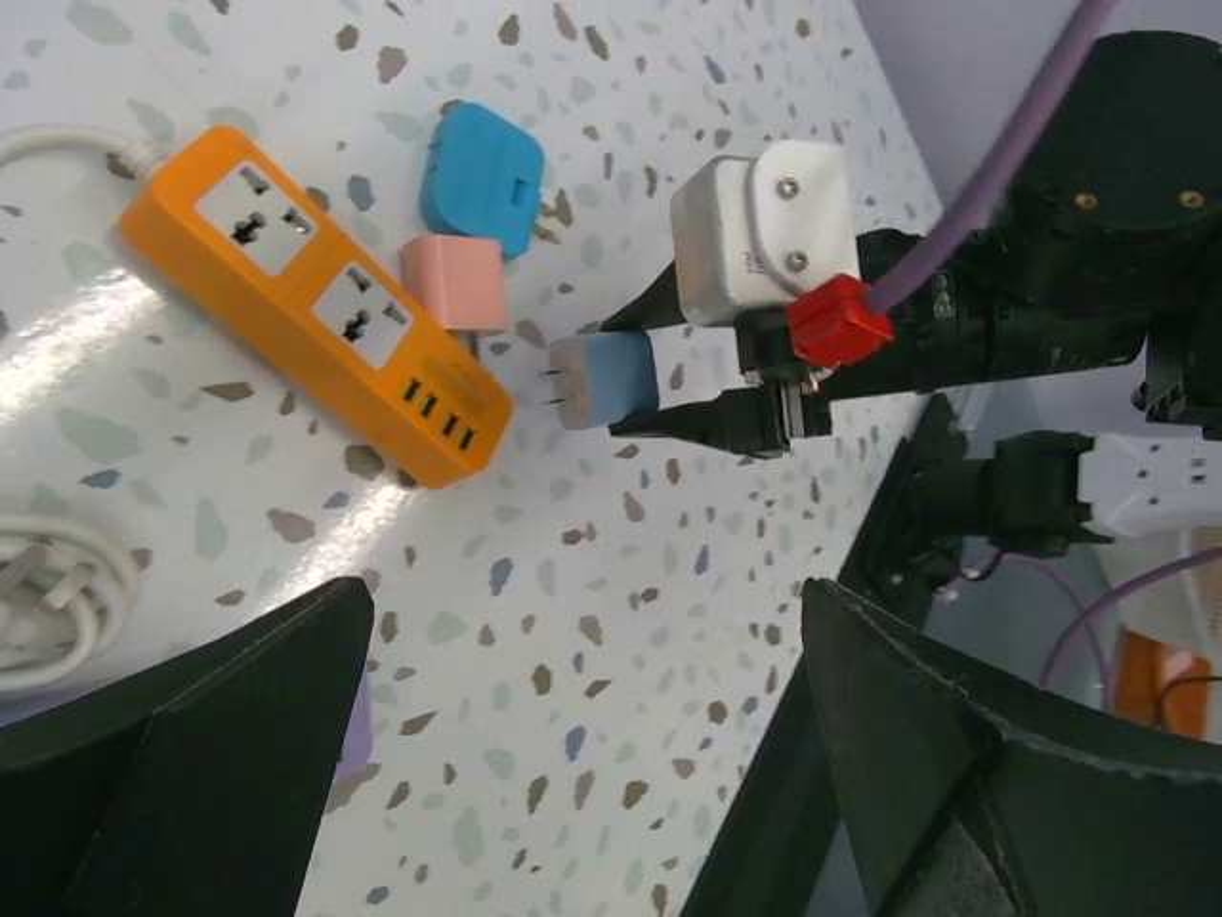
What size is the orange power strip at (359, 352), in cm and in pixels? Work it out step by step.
Real size: about 15.6 cm
Edges: (163, 167), (482, 468)
Apparent size = sqrt((482 - 163)^2 + (468 - 167)^2) = 439 px
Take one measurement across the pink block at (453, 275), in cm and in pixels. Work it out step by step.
Real size: about 4.1 cm
Edges: (453, 237), (453, 329)
Apparent size = 329 - 237 = 92 px
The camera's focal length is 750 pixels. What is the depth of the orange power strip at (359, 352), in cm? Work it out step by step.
Distance from the camera = focal length * real size / apparent size = 750 * 15.6 / 439 = 26.7 cm
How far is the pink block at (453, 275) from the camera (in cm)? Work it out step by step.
Distance from the camera = focal length * real size / apparent size = 750 * 4.1 / 92 = 33.4 cm
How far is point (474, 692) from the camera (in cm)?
35.8
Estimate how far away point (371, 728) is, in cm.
29.5
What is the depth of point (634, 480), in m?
0.432
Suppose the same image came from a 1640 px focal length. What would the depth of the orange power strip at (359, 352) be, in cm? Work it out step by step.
Distance from the camera = focal length * real size / apparent size = 1640 * 15.6 / 439 = 58.3 cm
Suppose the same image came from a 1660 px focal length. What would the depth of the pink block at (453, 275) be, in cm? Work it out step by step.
Distance from the camera = focal length * real size / apparent size = 1660 * 4.1 / 92 = 74.0 cm
